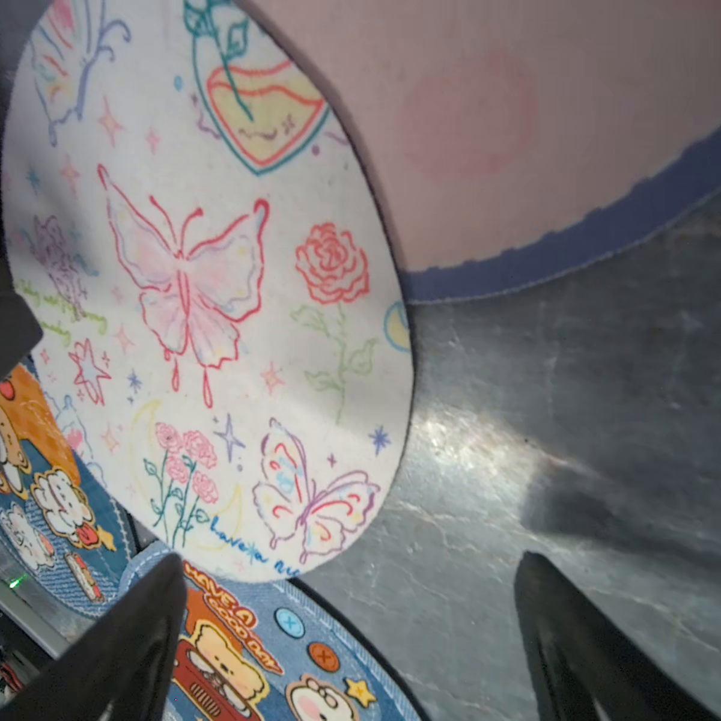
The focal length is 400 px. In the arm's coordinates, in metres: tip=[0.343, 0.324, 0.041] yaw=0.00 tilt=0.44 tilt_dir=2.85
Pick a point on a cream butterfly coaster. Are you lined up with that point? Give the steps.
Cream butterfly coaster: pixel (206, 299)
Spot straight below the gripper: (387, 508)
Error right in the image ≈ -0.058 m
Error up in the image ≈ 0.053 m
Image right, in the arm's axes = (cos(yaw), sin(yaw)) = (cos(0.00), sin(0.00)) = (1.000, 0.000)
Image up, in the arm's axes = (-sin(yaw), cos(yaw)) = (0.000, 1.000)
Move = error right * image right + error up * image up = -0.058 * (1.000, 0.000) + 0.053 * (0.000, 1.000) = (-0.058, 0.053) m
Target = tip + move = (0.343, 0.324) + (-0.058, 0.053) = (0.285, 0.377) m
Distance to move = sqrt((-0.058)^2 + 0.053^2) = 0.079 m
Lined up (within 0.02 m)? 0.079 >= 0.02, so no
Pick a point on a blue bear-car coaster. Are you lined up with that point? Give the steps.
Blue bear-car coaster: pixel (268, 654)
Spot straight below the gripper: (387, 508)
Error right in the image ≈ -0.051 m
Error up in the image ≈ -0.091 m
Image right, in the arm's axes = (cos(yaw), sin(yaw)) = (cos(0.00), sin(0.00)) = (1.000, 0.000)
Image up, in the arm's axes = (-sin(yaw), cos(yaw)) = (0.000, 1.000)
Move = error right * image right + error up * image up = -0.051 * (1.000, 0.000) + (-0.091) * (0.000, 1.000) = (-0.051, -0.091) m
Target = tip + move = (0.343, 0.324) + (-0.051, -0.091) = (0.292, 0.233) m
Distance to move = sqrt((-0.051)^2 + (-0.091)^2) = 0.104 m
Lined up (within 0.02 m)? 0.104 >= 0.02, so no
